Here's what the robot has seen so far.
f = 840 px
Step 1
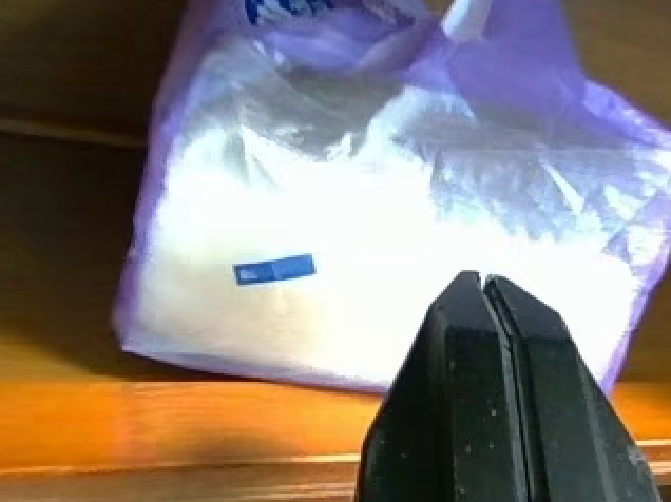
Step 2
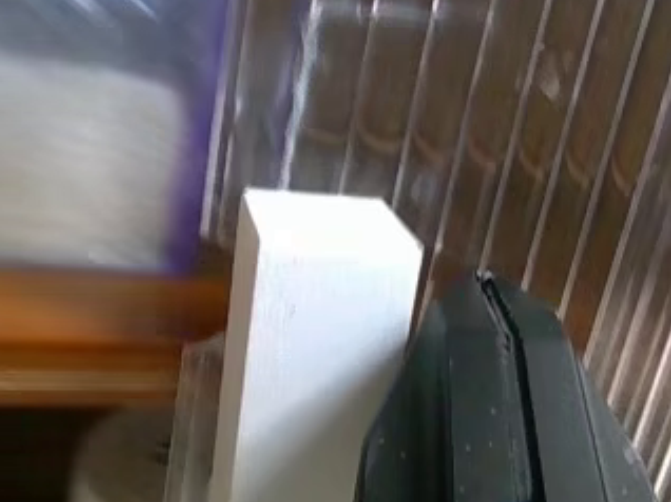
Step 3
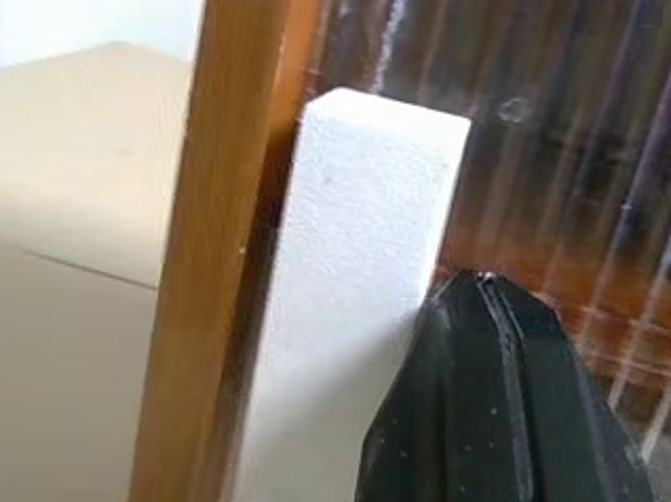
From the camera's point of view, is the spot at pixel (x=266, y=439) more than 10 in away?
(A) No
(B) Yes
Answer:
A
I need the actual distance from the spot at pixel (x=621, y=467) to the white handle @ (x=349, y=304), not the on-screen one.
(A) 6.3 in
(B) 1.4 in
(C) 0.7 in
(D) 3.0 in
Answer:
B
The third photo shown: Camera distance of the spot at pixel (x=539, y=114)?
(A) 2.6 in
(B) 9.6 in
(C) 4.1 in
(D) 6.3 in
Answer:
C
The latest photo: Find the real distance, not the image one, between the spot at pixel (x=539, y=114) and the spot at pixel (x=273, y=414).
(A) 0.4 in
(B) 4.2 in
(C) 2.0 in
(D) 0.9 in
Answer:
C
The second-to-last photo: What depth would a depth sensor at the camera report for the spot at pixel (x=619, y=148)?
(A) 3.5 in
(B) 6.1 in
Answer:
B
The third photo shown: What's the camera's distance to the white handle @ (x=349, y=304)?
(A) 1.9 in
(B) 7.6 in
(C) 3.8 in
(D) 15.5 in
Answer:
C
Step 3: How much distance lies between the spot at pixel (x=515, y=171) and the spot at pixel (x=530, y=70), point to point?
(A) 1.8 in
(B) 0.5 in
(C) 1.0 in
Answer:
B
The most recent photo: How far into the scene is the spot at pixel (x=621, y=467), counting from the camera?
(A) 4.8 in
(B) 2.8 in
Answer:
B
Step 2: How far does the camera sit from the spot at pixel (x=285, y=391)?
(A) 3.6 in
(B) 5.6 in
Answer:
A
